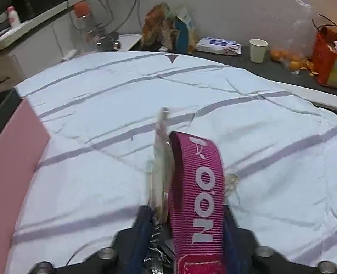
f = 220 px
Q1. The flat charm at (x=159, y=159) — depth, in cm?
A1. Around 11.4cm.

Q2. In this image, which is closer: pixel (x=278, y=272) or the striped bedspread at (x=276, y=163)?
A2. Pixel (x=278, y=272).

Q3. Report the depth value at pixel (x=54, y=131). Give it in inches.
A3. Roughly 7.1in.

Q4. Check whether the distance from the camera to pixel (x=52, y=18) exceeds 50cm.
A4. yes

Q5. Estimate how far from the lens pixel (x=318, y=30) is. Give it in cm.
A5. Close to 68.3cm.

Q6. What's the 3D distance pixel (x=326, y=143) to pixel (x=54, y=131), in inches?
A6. roughly 9.0in

